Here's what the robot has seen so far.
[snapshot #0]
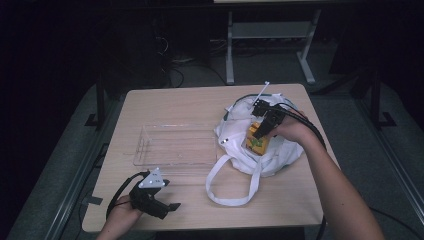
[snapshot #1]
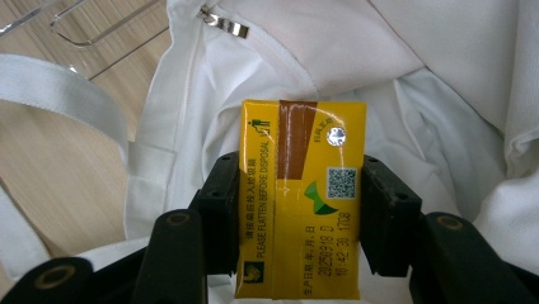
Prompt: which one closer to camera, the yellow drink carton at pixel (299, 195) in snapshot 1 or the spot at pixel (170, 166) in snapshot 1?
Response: The yellow drink carton at pixel (299, 195) in snapshot 1

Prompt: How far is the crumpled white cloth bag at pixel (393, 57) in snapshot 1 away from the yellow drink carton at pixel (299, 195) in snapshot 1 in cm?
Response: Around 13.9 cm

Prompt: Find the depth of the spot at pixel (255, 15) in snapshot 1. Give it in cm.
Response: Around 19.0 cm

